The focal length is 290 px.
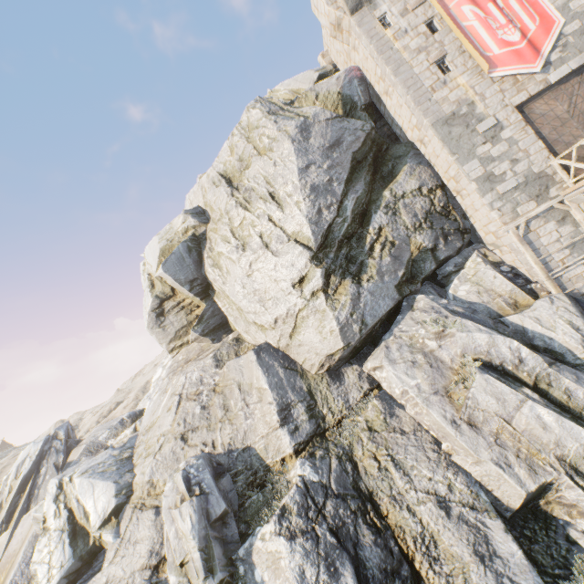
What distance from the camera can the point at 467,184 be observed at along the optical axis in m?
12.4

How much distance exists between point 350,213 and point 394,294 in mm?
4051

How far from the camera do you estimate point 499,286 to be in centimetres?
1205

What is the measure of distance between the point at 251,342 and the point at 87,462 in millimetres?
10499

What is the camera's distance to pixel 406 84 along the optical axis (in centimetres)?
1284

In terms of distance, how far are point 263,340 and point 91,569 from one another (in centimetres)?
1124

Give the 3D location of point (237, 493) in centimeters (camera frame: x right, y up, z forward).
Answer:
(-203, -752, 1091)

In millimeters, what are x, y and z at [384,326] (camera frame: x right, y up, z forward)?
(4240, -1566, 13367)

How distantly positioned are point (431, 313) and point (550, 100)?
9.97 m

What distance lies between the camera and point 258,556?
9016 millimetres

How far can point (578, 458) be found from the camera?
830cm

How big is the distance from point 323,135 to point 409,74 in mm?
4342

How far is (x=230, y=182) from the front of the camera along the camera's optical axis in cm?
1653

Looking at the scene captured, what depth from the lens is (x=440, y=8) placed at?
12.4 m

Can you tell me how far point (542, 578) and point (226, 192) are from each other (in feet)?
61.5

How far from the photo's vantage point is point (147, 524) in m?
11.4

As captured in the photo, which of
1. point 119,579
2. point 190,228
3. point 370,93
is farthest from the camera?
point 190,228

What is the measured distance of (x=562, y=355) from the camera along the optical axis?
32.9ft

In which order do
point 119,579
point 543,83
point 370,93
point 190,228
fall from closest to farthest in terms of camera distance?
point 119,579
point 543,83
point 370,93
point 190,228

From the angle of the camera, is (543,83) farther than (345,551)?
Yes

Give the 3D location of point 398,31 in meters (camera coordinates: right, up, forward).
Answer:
(4.75, 11.64, 13.05)

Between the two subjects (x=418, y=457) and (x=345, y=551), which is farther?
(x=418, y=457)

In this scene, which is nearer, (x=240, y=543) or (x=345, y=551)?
(x=345, y=551)
